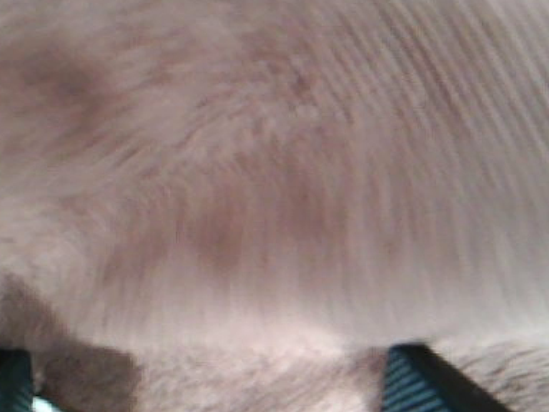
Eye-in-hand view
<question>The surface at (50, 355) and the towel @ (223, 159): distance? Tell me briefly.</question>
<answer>~4.5 centimetres</answer>
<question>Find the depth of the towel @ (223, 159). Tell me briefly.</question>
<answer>10.1 centimetres from the camera.</answer>
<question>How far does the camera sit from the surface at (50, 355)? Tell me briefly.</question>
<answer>That's 11.4 centimetres.</answer>
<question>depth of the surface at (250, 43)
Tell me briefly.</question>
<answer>About 9.4 centimetres from the camera.</answer>
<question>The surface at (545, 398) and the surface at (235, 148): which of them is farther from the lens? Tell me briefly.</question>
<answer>The surface at (545, 398).</answer>
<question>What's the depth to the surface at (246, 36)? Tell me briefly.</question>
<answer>9.3 centimetres.</answer>
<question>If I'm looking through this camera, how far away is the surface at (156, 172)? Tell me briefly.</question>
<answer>Estimated at 10.1 centimetres.</answer>
